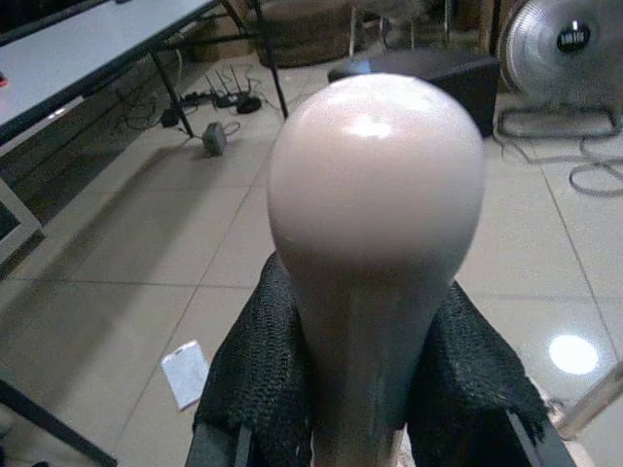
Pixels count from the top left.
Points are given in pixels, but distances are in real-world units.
The spot at pixel x=499, y=136 lies at a distance from the spot at pixel x=476, y=204 of about one hundred fifty-four centimetres.
The spot at pixel x=582, y=175 lies at a distance from the spot at pixel x=531, y=164 of about fifteen centimetres.
The spot at pixel x=126, y=436 lies at a distance from the spot at pixel x=146, y=38 of about eighty-eight centimetres.
Of the spot at pixel x=499, y=136 and the spot at pixel x=146, y=38, the one farther from the camera is the spot at pixel x=499, y=136.
Between the spot at pixel x=117, y=429 and the spot at pixel x=476, y=204, the object deeper in the scene is the spot at pixel x=117, y=429.
